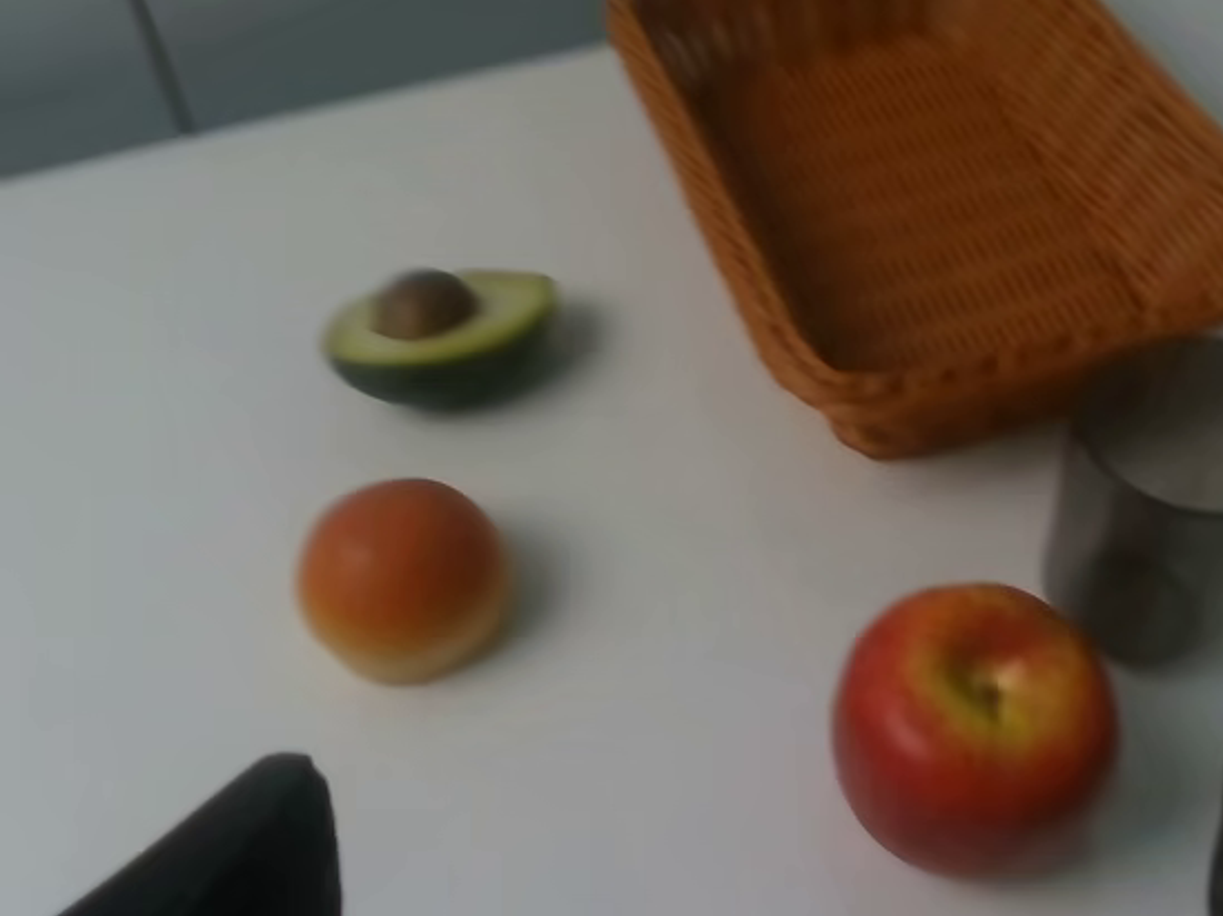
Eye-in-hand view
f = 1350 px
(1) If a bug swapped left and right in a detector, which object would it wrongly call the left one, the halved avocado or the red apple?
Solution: The red apple.
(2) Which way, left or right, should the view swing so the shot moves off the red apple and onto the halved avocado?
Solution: Left.
